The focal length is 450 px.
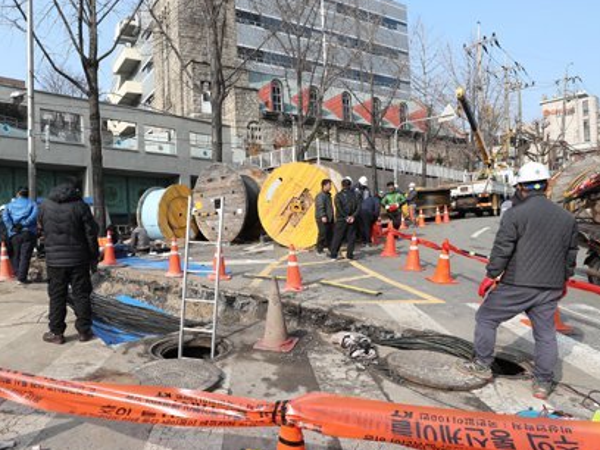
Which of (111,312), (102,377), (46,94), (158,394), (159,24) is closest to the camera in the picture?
(158,394)

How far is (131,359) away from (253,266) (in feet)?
16.6

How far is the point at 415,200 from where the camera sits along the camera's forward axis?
26.3 meters

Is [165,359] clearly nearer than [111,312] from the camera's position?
Yes

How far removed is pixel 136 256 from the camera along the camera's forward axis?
11.3 metres

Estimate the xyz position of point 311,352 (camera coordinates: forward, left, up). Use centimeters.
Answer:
(489, -10, -137)

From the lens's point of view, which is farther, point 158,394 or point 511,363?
point 511,363

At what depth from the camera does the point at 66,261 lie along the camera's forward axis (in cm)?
474

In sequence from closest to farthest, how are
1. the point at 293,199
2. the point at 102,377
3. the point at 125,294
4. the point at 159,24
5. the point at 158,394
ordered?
the point at 158,394 < the point at 102,377 < the point at 125,294 < the point at 293,199 < the point at 159,24

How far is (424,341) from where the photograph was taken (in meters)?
4.90

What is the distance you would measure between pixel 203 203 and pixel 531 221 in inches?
425

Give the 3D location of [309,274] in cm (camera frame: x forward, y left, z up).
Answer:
(864, -14, -94)

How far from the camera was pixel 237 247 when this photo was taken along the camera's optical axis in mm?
13157

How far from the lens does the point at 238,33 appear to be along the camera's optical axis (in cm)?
4129

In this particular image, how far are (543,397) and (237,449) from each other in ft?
8.22

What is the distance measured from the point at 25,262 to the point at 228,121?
101ft

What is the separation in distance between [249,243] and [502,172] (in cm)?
1992

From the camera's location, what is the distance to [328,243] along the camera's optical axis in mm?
11245

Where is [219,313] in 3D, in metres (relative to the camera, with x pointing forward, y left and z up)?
(6.55, 1.20, -1.32)

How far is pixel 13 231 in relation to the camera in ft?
26.8

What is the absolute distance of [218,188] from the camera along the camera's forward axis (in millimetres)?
13499

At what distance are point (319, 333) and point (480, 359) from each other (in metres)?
1.97

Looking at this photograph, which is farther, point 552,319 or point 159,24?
point 159,24
